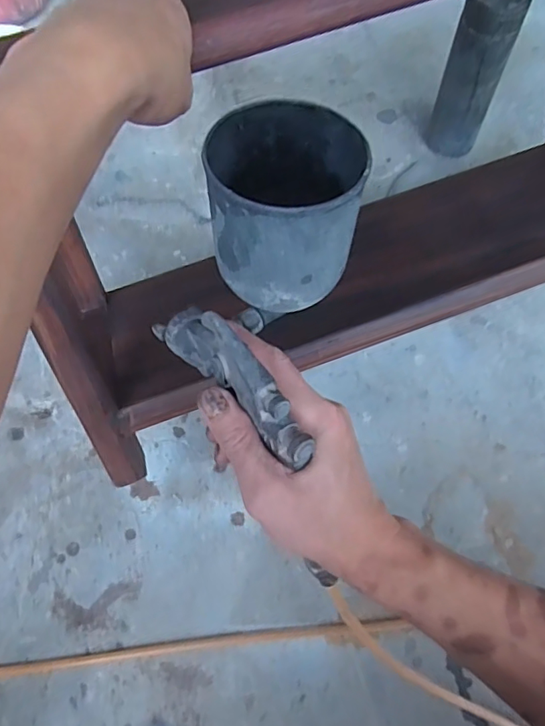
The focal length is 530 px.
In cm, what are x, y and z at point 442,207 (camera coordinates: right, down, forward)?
(19.0, -17.3, 60.1)

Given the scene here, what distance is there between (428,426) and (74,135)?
1.712 ft

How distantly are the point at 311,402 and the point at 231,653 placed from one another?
0.387m

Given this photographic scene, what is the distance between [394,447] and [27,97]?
52.3 centimetres

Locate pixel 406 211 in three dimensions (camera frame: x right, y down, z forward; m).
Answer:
(0.152, -0.170, 0.605)

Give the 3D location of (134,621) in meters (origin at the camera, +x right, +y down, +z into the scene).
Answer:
(-0.149, 0.279, 0.565)

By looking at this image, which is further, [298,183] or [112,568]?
[112,568]

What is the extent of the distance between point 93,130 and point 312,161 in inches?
4.94

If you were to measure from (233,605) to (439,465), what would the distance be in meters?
0.280

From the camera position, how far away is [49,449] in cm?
63.5

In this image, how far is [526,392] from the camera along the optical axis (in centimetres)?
63.9

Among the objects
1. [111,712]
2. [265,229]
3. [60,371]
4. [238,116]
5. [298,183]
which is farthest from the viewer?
[111,712]

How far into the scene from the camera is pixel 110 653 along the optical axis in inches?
21.76

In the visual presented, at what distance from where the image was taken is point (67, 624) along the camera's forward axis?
562mm

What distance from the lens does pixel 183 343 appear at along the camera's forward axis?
32.9 cm

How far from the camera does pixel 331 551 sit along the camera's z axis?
0.286 m

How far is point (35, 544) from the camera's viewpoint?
1.951 ft

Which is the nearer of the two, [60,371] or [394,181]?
[60,371]

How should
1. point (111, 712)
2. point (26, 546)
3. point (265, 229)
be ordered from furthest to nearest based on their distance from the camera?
point (26, 546), point (111, 712), point (265, 229)

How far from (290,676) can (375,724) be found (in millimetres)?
96

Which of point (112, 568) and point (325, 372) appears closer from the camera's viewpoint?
point (112, 568)

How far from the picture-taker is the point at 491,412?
62.9 centimetres

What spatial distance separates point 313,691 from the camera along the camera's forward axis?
0.531 m
